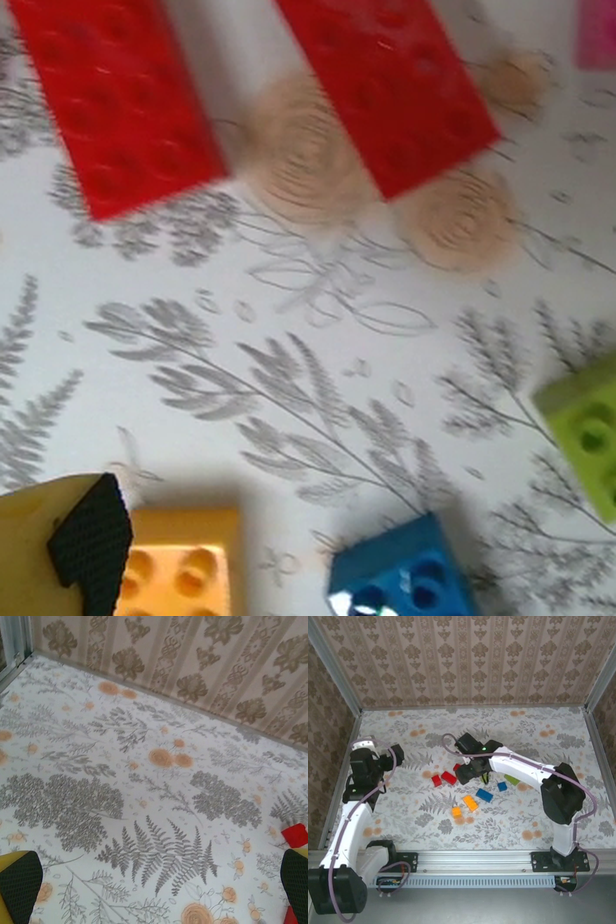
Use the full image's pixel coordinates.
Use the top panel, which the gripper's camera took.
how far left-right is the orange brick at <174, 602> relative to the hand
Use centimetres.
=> Estimate: 5.2 centimetres left.
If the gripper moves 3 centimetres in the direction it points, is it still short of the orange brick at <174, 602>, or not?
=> yep
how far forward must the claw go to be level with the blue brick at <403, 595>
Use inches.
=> I'd say 1.8 inches.
